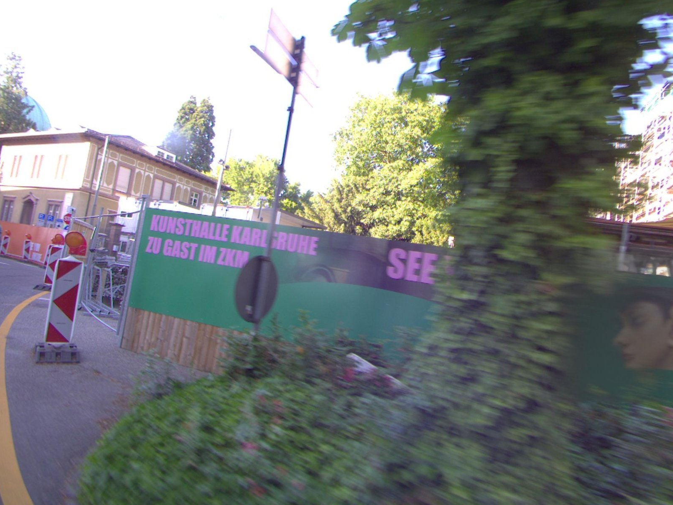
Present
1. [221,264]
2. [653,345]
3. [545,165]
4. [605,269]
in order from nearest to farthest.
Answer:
[605,269], [545,165], [653,345], [221,264]

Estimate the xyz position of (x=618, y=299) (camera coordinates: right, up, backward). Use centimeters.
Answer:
(121, -19, -172)

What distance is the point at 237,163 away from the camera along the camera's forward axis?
217ft

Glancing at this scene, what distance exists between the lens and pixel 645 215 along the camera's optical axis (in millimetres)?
2090

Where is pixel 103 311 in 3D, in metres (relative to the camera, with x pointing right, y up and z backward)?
(-5.06, -1.24, -9.26)

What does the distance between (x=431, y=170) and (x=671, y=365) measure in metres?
3.69

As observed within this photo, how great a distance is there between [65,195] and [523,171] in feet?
142

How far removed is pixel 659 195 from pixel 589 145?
1.32ft

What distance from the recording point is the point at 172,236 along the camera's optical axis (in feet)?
20.2

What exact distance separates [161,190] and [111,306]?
116ft

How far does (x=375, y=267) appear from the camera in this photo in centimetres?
513

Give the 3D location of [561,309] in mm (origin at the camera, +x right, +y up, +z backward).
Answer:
(1035, -252, -1852)

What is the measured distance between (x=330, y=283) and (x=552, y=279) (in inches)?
140

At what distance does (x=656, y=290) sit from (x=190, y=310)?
222 inches

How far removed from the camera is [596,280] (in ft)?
5.98

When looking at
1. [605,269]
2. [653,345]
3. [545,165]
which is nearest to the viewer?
[605,269]

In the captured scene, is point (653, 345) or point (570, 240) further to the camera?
point (653, 345)

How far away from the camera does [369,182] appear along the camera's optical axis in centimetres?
3653

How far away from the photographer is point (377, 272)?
16.8 feet

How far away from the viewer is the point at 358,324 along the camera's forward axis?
5.10 metres

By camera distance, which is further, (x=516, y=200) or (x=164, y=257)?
(x=164, y=257)

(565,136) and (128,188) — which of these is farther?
(128,188)

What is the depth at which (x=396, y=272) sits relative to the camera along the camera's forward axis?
5064 millimetres
